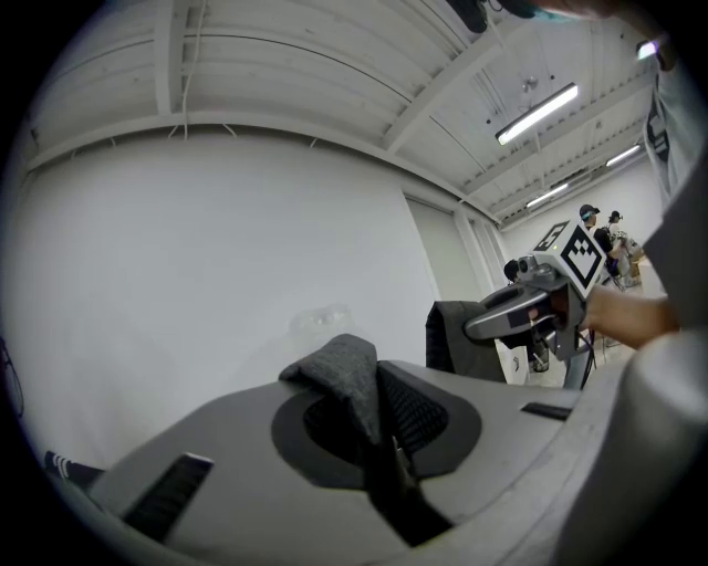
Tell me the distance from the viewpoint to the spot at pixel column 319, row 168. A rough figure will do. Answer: 115 cm.
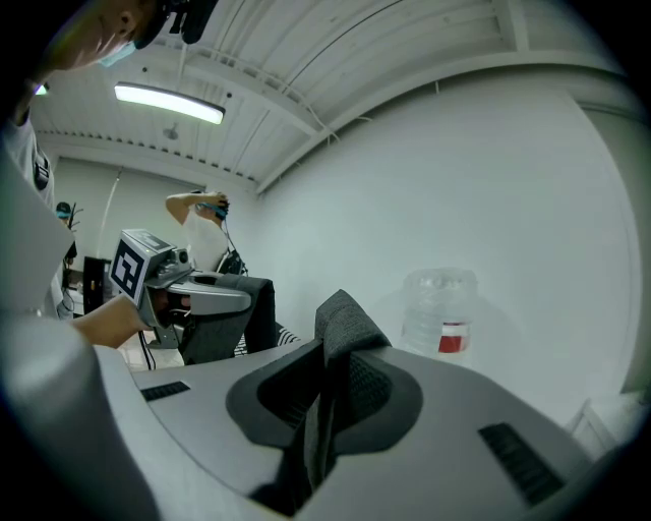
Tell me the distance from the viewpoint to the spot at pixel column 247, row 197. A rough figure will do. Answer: 273 cm.
